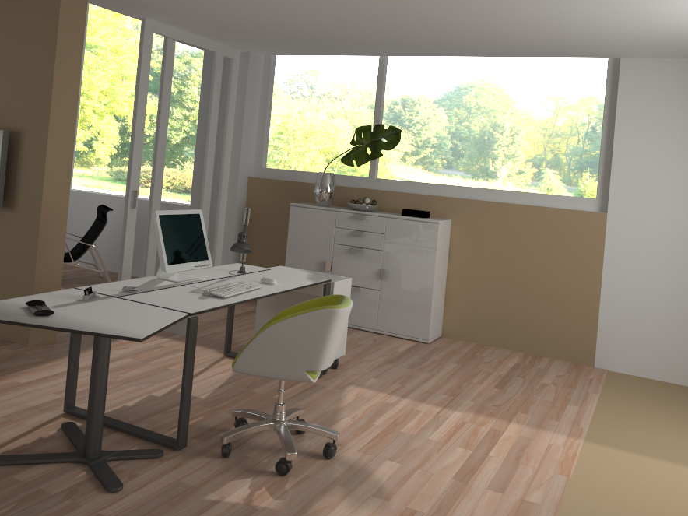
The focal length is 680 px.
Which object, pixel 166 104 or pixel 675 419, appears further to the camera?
pixel 166 104

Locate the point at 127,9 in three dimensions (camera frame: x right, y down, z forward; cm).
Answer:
(-178, -203, 536)

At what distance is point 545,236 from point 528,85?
1.37 m

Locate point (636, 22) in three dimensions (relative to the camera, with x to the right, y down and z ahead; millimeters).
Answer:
(1959, -1566, 4474)

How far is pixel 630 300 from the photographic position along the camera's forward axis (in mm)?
5868

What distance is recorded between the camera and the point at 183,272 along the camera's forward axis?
459cm

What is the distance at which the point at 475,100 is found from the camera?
6.36 meters

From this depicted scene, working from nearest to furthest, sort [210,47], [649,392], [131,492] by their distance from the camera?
1. [131,492]
2. [649,392]
3. [210,47]

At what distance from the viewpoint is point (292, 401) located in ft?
14.6

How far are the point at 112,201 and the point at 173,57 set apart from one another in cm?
270

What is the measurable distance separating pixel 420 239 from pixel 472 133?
115 centimetres

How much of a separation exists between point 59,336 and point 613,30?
4.70 meters

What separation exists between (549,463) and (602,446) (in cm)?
53

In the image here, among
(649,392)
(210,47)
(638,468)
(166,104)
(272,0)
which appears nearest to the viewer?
(638,468)

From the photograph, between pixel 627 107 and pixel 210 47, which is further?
pixel 210 47

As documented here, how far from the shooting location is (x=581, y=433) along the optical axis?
442 cm

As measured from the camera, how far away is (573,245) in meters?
6.02

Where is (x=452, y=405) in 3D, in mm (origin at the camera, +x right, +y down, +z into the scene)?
(708, 949, 4697)

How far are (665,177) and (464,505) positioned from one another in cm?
359

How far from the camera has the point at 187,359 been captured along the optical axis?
351cm

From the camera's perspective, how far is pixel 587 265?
236 inches

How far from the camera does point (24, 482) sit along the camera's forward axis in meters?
3.10

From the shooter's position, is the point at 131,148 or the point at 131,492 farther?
the point at 131,148
